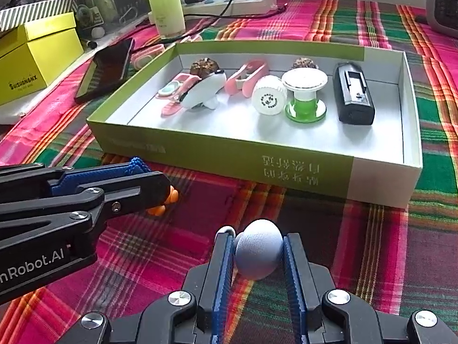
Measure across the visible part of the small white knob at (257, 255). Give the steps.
Actual size ≈ 2.5 cm
Endpoints: (257, 280), (259, 219)
Size in the image = √((259 - 257)² + (280 - 219)²) = 61 px
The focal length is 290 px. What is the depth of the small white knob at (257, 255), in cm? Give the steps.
Distance = focal length × actual size / size in the image = 290 × 2.5 / 61 = 11.9 cm
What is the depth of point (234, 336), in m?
0.122
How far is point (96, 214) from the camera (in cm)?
9.9
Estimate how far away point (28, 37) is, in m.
0.338
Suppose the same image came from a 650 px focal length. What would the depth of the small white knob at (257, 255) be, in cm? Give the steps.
Distance = focal length × actual size / size in the image = 650 × 2.5 / 61 = 26.6 cm
